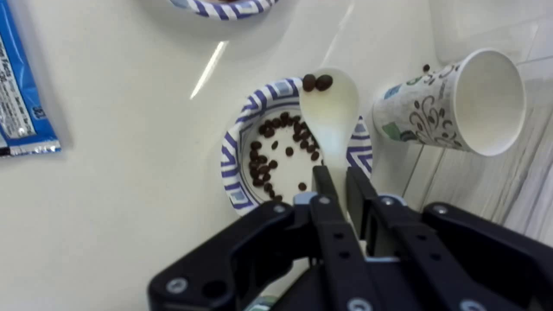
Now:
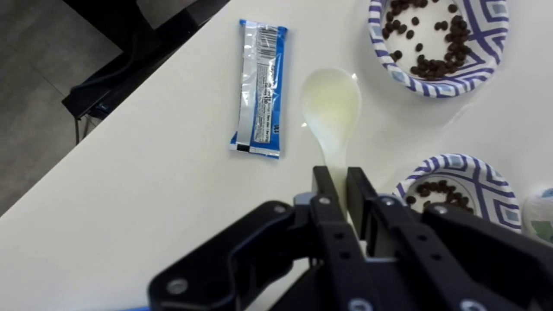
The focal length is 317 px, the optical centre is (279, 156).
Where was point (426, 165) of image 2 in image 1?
[250, 102]
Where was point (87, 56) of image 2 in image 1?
out of view
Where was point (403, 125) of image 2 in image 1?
[219, 62]
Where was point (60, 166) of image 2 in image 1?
out of view
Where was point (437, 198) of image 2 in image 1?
[284, 134]
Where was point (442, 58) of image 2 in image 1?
out of view
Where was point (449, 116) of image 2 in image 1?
[269, 39]
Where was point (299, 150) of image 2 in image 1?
[92, 131]
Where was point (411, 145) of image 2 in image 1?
[236, 83]
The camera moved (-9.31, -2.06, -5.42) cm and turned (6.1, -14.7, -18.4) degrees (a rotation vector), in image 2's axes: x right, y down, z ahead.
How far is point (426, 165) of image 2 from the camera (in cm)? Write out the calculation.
In image 1: (250, 102)
Lens distortion: small
Corrected for the turn = (250, 102) rotated by (-6.1, 14.7, 18.4) degrees = (344, 142)
Parallax in x = 344 - 426 = -82 px
Pixels from centre = 344 - 279 = 65 px
Depth = (focal length · move right - pixels from centre · move ahead) / parallax = (317 · (-9.31) - 65 · (-5.42)) / (-82) = (-2951.27 - (-352.3)) / (-82) = -2598.97 / (-82) = 31.7 cm
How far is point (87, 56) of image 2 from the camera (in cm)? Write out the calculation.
In image 1: out of view, so can't triangulate
Depth by eye ≈ 113.0 cm
